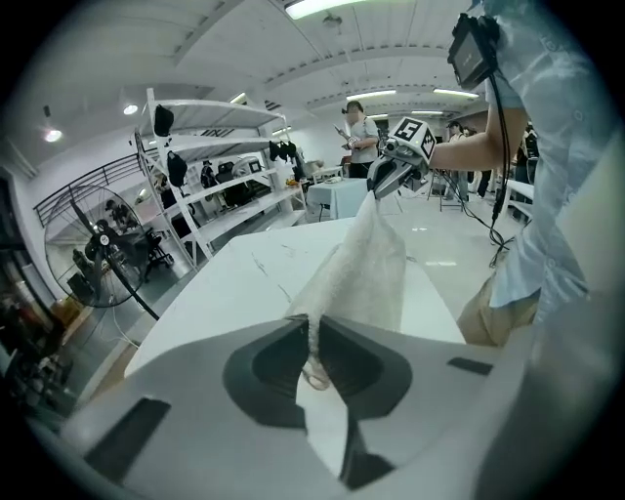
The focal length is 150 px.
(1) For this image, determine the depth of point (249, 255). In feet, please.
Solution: It's about 1.7 feet away.
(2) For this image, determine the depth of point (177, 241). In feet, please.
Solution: It's about 4.1 feet away.
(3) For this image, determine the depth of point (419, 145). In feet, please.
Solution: It's about 0.7 feet away.
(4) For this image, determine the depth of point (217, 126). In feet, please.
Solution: It's about 4.8 feet away.
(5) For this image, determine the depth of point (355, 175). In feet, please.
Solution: It's about 6.5 feet away.
